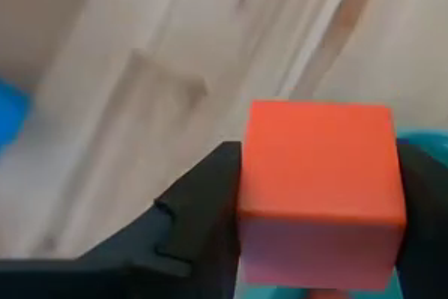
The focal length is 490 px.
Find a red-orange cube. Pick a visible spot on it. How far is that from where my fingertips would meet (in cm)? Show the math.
Where the fingertips would meet: pixel (313, 167), depth: about 11.0 cm
Red-orange cube: pixel (319, 190), depth: about 9.2 cm
Ahead = object depth - fingertip depth = 9.2 - 11.0 = -1.8 cm
Right of the fingertips: about 0.0 cm
Down from the fingertips: about 0.1 cm
Total distance = sqrt(ahead^2 + right^2 + down^2) = sqrt((-1.8)^2 + 0.0^2 + 0.1^2) = 1.8 cm
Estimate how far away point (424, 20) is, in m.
0.300
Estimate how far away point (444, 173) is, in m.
0.085
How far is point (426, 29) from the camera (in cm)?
30.1
